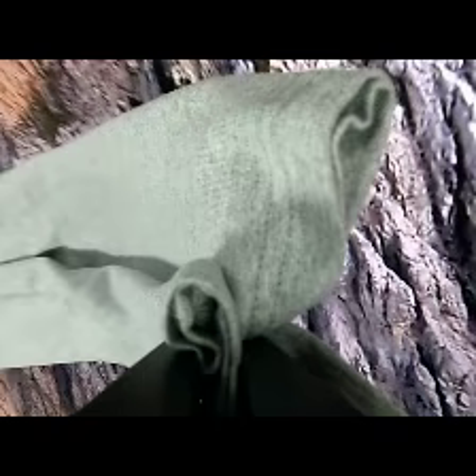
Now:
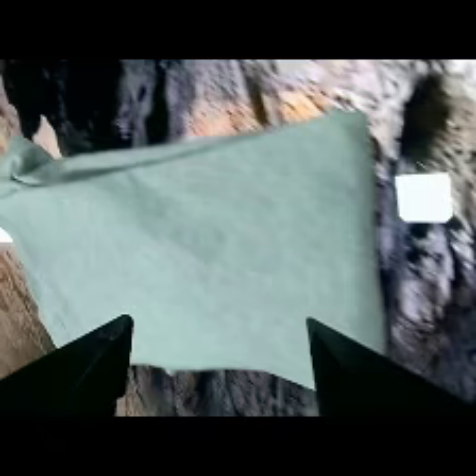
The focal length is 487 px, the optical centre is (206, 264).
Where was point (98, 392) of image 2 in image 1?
on the gripper
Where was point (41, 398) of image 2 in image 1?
on the gripper
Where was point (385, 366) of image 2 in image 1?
on the gripper
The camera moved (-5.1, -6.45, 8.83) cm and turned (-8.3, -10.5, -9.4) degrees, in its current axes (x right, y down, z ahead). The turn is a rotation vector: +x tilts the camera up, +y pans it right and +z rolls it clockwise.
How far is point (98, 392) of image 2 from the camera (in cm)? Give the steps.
Match in image 1: it moves with the camera, so can't triangulate
Depth ≈ 13.5 cm
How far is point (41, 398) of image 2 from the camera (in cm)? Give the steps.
Match in image 1: it moves with the camera, so can't triangulate
Depth ≈ 10.5 cm
